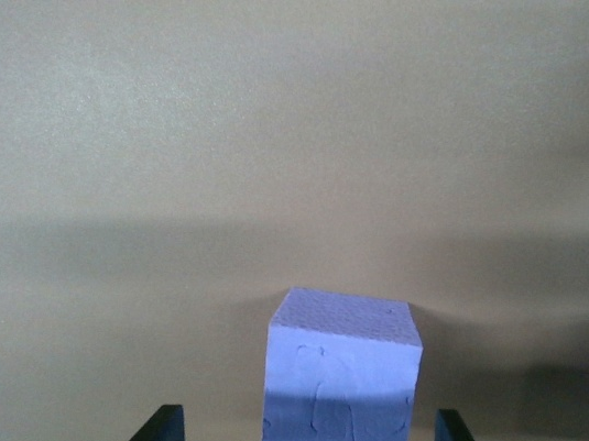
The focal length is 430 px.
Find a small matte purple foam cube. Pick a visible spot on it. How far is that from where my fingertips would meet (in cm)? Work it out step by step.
Where the fingertips would meet: at (310, 429), depth ≈ 16.4 cm
Small matte purple foam cube: at (345, 352), depth ≈ 16.0 cm
Ahead = object depth - fingertip depth = 16.0 - 16.4 = -0.4 cm
Right of the fingertips ≈ 1.3 cm
Down from the fingertips ≈ -3.1 cm
Total distance = √(ahead² + right² + down²) = √((-0.4)² + 1.3² + (-3.1)²) = 3.4 cm
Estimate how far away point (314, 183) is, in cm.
20.6
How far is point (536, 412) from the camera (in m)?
0.225
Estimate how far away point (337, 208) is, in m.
0.207
